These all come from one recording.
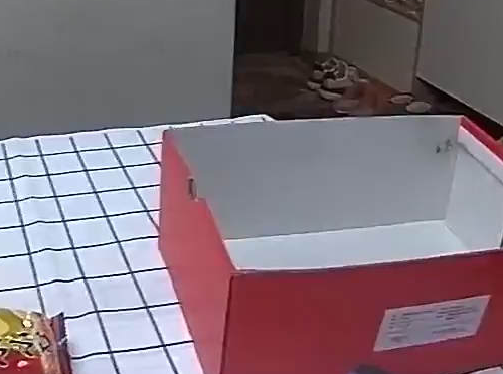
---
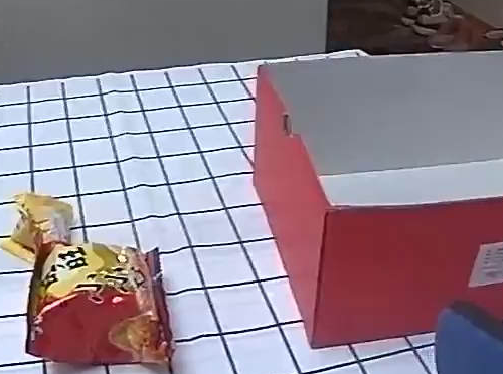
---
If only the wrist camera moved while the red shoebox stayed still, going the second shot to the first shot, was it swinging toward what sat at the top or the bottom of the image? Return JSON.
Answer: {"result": "the top"}
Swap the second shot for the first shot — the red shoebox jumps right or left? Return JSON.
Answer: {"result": "left"}
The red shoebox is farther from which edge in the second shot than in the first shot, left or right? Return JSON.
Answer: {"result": "left"}
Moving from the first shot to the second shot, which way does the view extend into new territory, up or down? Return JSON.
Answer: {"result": "down"}
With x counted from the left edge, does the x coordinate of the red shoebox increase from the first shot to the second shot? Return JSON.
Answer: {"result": "yes"}
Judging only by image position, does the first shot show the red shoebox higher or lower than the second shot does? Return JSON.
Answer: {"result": "lower"}
